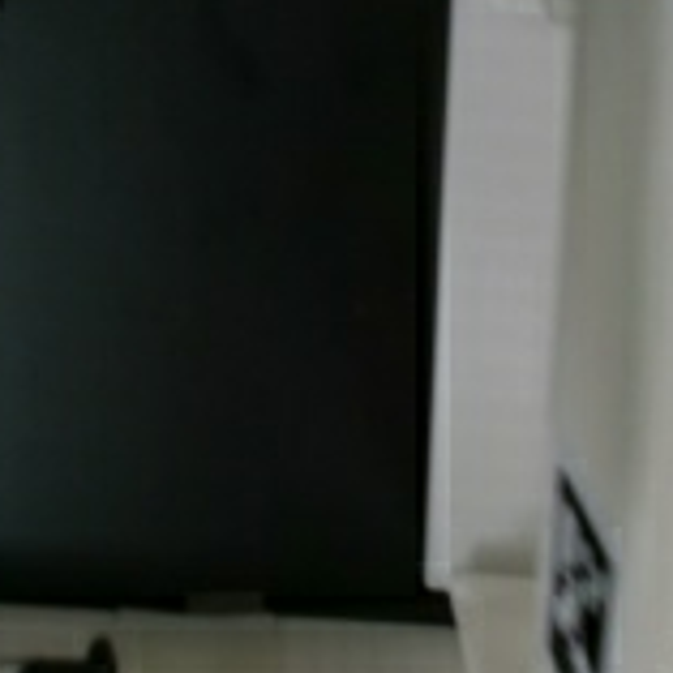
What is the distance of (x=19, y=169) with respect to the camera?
0.665 ft

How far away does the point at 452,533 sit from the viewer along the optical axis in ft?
0.747

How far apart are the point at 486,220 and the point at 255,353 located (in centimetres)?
7.7

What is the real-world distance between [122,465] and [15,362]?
0.036 meters

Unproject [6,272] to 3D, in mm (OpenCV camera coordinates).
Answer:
(-99, -11, 207)

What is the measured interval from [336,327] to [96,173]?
0.076 meters

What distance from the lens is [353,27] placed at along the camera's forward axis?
0.200m

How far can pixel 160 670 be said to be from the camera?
0.703 ft

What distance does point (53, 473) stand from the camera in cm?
21.8

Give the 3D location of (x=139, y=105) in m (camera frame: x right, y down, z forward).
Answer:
(-0.058, -0.038, 0.201)

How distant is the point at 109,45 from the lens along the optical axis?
19.8 cm

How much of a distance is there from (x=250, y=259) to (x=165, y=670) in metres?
0.078

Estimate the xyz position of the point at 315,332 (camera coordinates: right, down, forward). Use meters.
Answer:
(-0.007, -0.001, 0.215)

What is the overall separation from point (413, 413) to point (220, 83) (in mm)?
84

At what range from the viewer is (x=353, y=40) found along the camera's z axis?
0.658ft

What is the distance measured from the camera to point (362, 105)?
0.668ft

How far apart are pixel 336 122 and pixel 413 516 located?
0.257ft

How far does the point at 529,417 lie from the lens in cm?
22.2
